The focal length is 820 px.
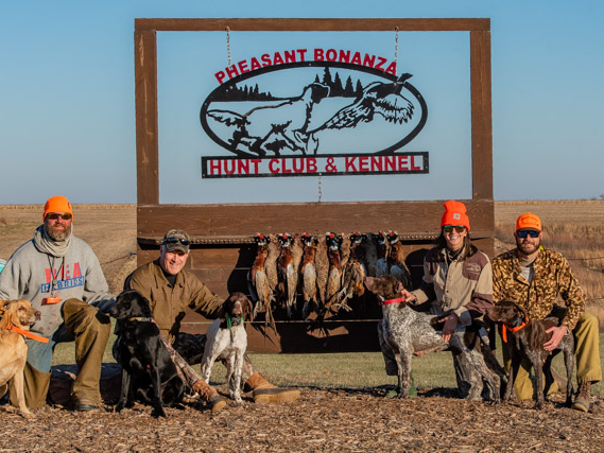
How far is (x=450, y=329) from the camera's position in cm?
761

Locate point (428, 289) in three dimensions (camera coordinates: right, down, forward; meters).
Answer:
(1.25, 0.62, 8.21)

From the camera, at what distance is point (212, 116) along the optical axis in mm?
9216

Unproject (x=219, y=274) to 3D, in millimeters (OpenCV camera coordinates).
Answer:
(-944, 545, 9396)

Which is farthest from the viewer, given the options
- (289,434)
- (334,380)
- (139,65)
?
(334,380)

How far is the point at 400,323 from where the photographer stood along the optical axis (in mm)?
7643

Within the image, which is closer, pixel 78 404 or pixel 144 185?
pixel 78 404

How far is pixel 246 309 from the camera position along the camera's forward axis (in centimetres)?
729

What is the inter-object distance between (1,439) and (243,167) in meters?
4.12

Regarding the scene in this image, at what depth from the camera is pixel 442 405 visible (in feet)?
24.4

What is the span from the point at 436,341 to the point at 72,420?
3307 millimetres

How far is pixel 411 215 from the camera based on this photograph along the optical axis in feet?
31.0

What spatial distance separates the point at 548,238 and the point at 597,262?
521 centimetres

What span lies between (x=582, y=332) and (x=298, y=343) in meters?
3.18

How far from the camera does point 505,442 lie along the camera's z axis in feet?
20.5

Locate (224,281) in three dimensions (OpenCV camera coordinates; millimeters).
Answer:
(-884, 630, 9397)

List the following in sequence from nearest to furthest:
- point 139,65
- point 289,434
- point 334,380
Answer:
point 289,434, point 139,65, point 334,380

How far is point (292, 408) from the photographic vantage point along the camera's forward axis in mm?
7253

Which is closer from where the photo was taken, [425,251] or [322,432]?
[322,432]

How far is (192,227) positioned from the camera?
928 cm

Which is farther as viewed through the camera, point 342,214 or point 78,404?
point 342,214

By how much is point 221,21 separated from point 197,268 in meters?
2.79

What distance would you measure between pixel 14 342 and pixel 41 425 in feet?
2.41
